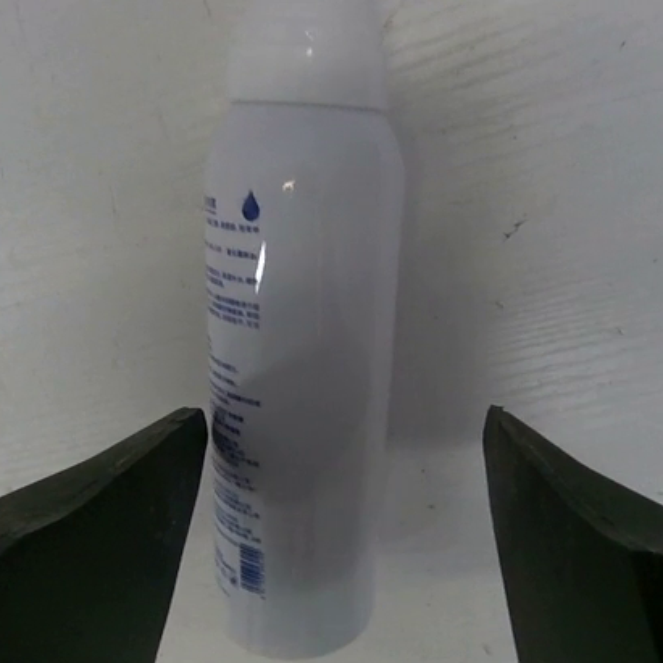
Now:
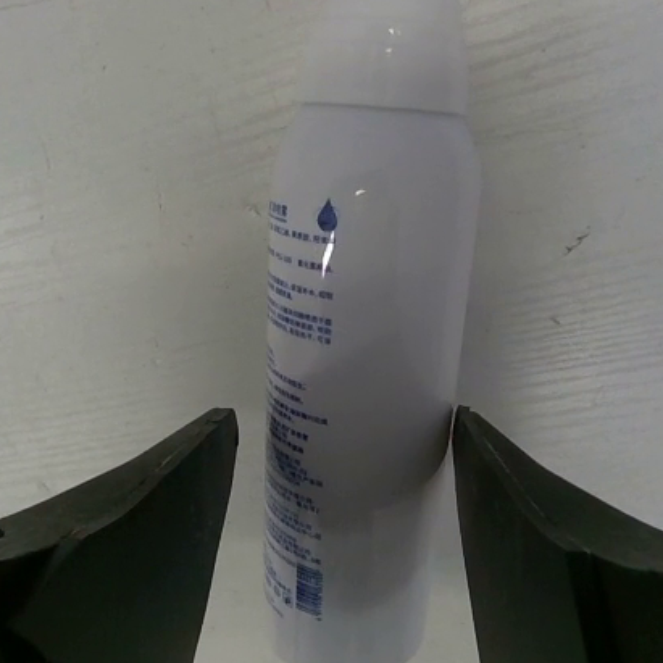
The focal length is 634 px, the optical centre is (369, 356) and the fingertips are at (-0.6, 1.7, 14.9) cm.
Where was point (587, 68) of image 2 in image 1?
[515, 64]
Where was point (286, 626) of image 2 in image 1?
[234, 607]
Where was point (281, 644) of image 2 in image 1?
[231, 626]
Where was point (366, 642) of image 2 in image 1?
[315, 619]
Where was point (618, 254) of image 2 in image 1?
[553, 238]
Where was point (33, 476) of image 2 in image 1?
out of view
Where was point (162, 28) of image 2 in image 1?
[108, 37]
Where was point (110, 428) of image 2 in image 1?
[74, 430]
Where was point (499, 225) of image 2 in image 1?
[440, 215]
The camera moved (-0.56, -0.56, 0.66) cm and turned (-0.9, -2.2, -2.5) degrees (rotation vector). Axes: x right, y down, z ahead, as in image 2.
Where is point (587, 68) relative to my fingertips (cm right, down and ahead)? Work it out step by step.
Same point in image 1: (515, 64)
Lens distortion: small
Without the rotation = (515, 64) rotated by (0.9, 2.2, 2.5) degrees = (555, 56)
Shift in x = 555 - 587 = -32 px
Pixels from centre = 555 - 369 = 186 px
Depth = (focal length * move right - pixels from centre * move ahead) / shift = (634 * (-0.56) - 186 * 0.66) / (-32) = (-355.04 - 122.76) / (-32) = -477.8 / (-32) = 14.9 cm
Right of the camera = (x - centre x) * depth / focal length = (587 - 369) * 14.9 / 634 = 5.1 cm
Down from the camera = (y - centre y) * depth / focal length = (68 - 356) * 14.9 / 634 = -6.8 cm
From the fingertips = (right, down, depth) - fingertips = (5.1, -6.8, 14.9) - (-0.6, 1.7, 14.9) = (5.7, -8.5, 0.0) cm
If I closed now, would that point be between the fingertips? no
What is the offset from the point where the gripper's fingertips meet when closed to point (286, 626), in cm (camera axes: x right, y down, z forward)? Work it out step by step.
Same point in image 1: (234, 607)
Lens distortion: small
Without the rotation = (234, 607) rotated by (0.9, 2.2, 2.5) degrees = (250, 588)
Shift in y = 588 - 626 = -38 px
Pixels from centre = 588 - 356 = 232 px
Depth = (focal length * move down - pixels from centre * move ahead) / shift = (634 * (-0.56) - 232 * 0.66) / (-38) = (-355.04 - 153.12) / (-38) = -508.16 / (-38) = 13.4 cm
Right of the camera = (x - centre x) * depth / focal length = (286 - 369) * 13.4 / 634 = -1.8 cm
Down from the camera = (y - centre y) * depth / focal length = (626 - 356) * 13.4 / 634 = 5.7 cm
From the fingertips = (right, down, depth) - fingertips = (-1.8, 5.7, 13.4) - (-0.6, 1.7, 14.9) = (-1.2, 4.0, -1.5) cm
If I closed now, would that point be between the fingertips? maybe
